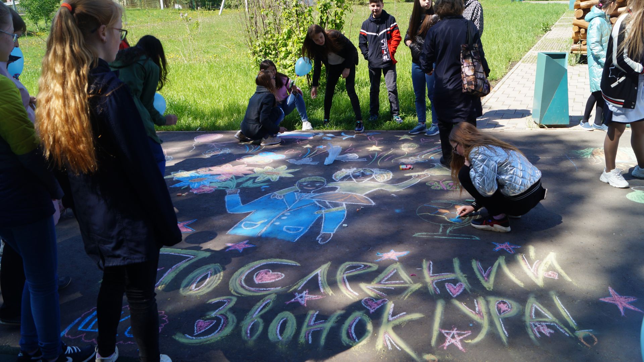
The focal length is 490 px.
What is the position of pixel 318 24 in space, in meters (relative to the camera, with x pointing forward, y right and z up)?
(8.55, -0.06, 2.73)

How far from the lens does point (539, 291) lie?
9.83 feet

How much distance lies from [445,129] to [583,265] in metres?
2.06

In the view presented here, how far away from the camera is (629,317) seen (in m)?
2.72

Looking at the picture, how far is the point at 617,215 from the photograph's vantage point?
155 inches

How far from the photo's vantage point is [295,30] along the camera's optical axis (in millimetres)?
8766

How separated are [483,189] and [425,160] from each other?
1.86m

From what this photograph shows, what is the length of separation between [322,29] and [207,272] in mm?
4216

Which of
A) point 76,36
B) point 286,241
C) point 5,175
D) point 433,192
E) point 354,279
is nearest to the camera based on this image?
point 76,36

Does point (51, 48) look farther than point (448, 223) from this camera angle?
No

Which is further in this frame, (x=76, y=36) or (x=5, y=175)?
(x=5, y=175)

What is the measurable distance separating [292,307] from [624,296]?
197cm

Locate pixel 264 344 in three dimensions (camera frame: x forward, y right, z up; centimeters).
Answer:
(267, -32, -89)

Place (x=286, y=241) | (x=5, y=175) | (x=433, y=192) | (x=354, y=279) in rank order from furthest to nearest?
(x=433, y=192), (x=286, y=241), (x=354, y=279), (x=5, y=175)

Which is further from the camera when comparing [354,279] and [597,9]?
[597,9]

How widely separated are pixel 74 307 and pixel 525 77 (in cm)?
945

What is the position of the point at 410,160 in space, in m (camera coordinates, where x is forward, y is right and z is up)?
(5.48, 0.99, 0.23)

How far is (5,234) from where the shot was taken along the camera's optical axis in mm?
2324

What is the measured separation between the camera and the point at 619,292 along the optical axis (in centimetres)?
295

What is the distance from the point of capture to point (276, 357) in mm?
2572

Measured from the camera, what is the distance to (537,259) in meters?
3.36

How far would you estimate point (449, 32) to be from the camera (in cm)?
458

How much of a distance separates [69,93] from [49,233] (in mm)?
864
